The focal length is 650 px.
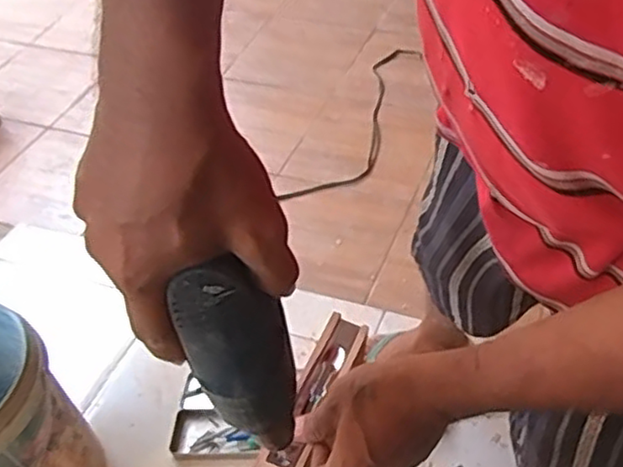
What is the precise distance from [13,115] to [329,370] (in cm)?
192.8

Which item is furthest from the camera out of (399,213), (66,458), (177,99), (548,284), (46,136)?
(46,136)

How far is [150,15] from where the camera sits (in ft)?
0.96

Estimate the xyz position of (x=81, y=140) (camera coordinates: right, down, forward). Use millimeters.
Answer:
(-683, -272, 2097)

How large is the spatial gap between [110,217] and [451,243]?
1.684 feet

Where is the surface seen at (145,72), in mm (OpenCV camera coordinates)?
(-69, -68, 296)

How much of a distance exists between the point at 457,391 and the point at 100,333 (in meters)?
1.66

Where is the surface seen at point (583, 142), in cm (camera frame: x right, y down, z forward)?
(13.0, -4.3, 30.2)

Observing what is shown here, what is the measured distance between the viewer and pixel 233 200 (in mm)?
312

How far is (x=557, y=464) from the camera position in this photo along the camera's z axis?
591mm

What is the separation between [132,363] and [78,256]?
550 mm

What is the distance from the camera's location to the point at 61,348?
1.84 metres

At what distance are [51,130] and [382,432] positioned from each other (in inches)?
74.94

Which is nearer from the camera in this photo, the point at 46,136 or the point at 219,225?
the point at 219,225

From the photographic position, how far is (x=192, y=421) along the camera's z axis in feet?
4.21

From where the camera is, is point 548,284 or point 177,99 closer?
point 177,99

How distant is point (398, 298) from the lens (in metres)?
1.49

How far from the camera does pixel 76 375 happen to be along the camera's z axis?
1879 mm

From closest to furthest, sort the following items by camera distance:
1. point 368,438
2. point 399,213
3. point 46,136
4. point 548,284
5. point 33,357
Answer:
point 368,438, point 548,284, point 33,357, point 399,213, point 46,136

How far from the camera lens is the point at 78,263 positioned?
1.85 m

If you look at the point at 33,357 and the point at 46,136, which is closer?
the point at 33,357

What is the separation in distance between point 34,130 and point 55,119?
0.07 meters

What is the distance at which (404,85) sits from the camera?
2.01 meters
